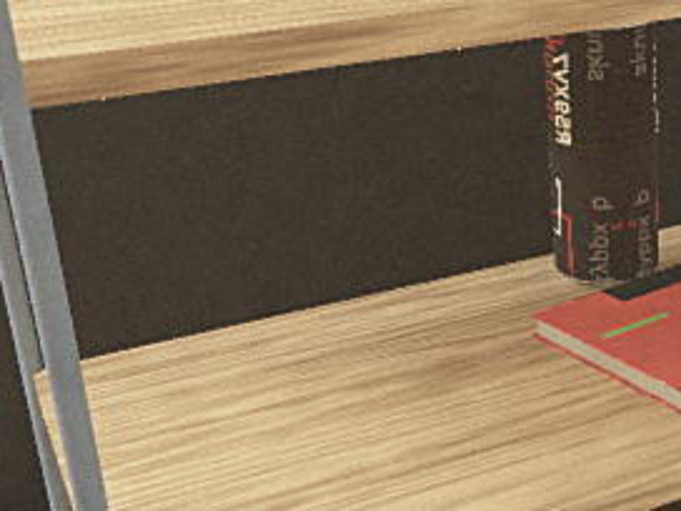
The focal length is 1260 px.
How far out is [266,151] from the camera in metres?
0.791

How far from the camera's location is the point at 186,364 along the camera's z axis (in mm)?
585

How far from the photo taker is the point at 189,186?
0.799 m

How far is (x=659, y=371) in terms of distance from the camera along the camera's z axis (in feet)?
1.634
